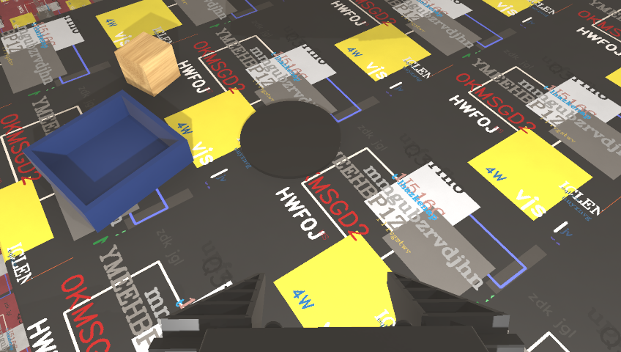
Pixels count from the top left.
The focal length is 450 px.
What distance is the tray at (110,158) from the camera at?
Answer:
The photo places the tray at (110,158) at a depth of 42.7 cm.
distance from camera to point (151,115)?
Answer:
In this image, the depth of point (151,115) is roughly 42.4 cm.
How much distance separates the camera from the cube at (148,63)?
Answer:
From the viewpoint of this photo, the cube at (148,63) is 45.4 cm away.
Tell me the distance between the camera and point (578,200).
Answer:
The camera sees point (578,200) at a depth of 40.3 cm.
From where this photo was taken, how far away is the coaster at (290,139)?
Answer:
The coaster at (290,139) appears at a camera distance of 44.0 cm.
